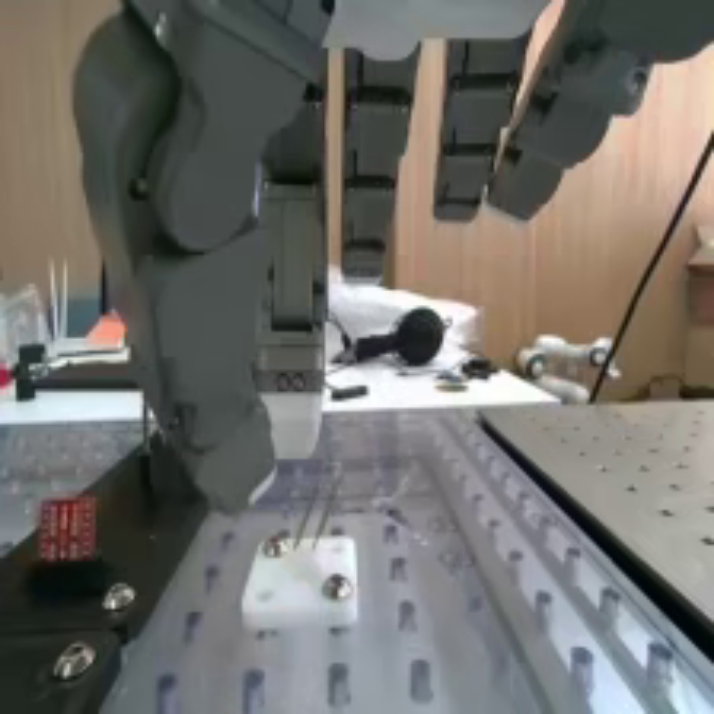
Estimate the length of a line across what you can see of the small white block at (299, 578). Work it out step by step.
Real span ≈ 3.0 cm
Edge pixels: (299, 543), (299, 626)
Apparent span = 626 - 543 = 83 px
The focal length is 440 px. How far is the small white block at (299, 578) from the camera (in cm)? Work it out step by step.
Depth = focal length * real span / apparent span = 440 * 3.0 / 83 = 15.9 cm
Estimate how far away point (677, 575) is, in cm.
17.1
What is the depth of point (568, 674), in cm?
13.0
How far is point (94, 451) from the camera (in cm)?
30.7
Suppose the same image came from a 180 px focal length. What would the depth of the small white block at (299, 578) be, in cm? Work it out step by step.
Depth = focal length * real span / apparent span = 180 * 3.0 / 83 = 6.5 cm
